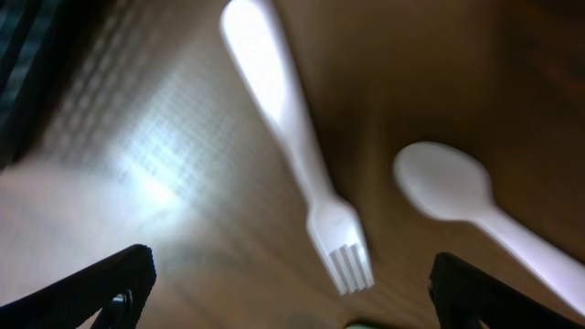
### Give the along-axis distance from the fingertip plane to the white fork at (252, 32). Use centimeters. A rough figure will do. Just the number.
8

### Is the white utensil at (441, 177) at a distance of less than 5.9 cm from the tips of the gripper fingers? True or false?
false

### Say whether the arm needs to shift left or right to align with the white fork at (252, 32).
left

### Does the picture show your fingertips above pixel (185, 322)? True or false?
true

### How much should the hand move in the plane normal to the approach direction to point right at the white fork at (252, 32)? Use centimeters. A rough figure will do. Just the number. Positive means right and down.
-2, -7

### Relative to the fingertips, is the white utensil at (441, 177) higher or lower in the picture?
higher

